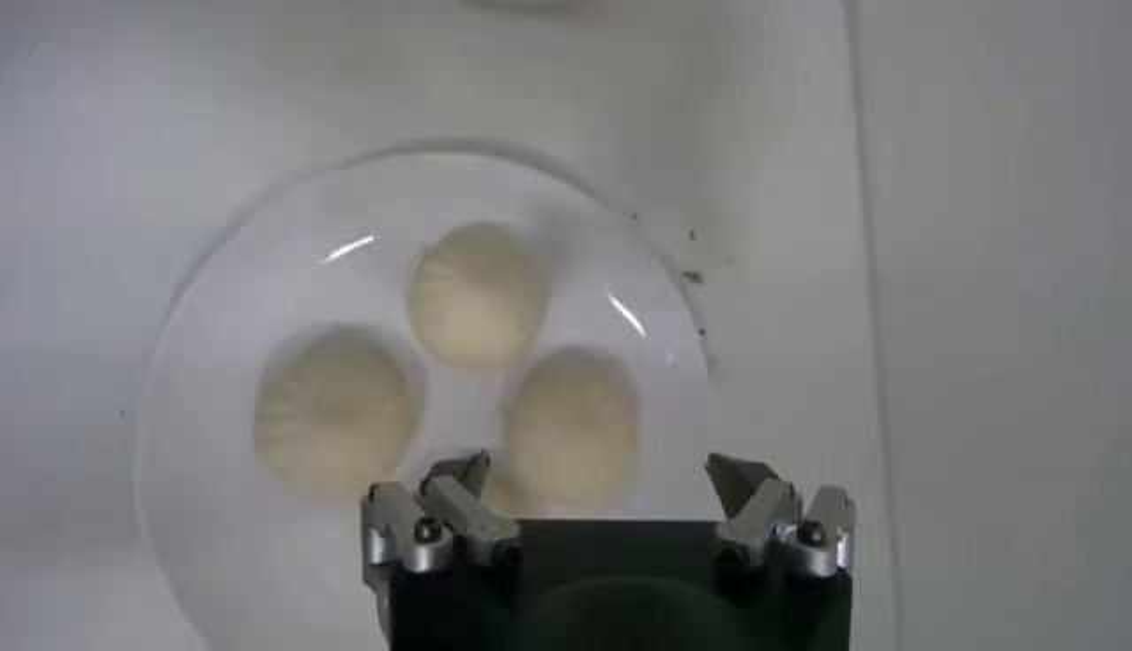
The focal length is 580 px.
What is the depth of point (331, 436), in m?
0.31
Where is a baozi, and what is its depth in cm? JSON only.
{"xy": [474, 292], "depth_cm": 33.5}
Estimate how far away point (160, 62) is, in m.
0.32
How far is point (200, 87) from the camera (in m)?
0.32
